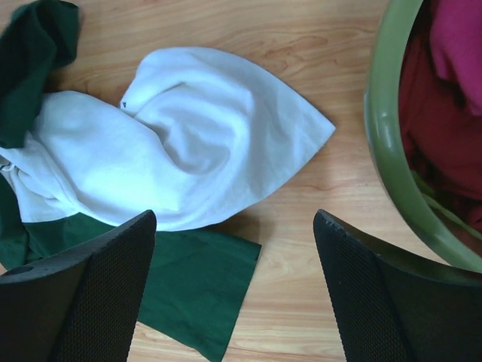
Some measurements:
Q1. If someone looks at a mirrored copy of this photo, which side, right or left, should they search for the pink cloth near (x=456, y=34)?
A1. Left

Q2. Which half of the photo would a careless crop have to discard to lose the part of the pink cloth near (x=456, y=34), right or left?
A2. Right

